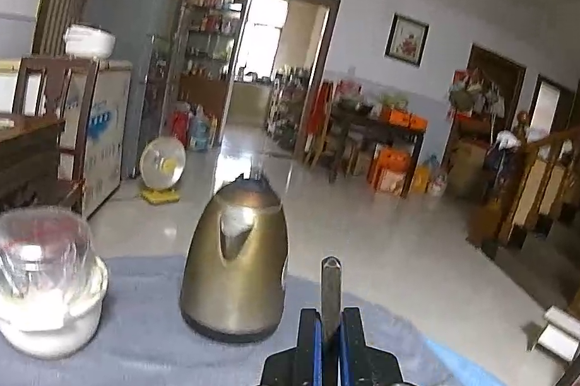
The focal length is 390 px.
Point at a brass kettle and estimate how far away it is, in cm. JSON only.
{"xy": [237, 258], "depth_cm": 48.1}
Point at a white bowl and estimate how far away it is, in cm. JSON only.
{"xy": [52, 343], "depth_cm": 35.9}
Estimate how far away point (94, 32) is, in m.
1.710
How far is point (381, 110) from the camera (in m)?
4.114
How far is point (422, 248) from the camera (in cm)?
282.7
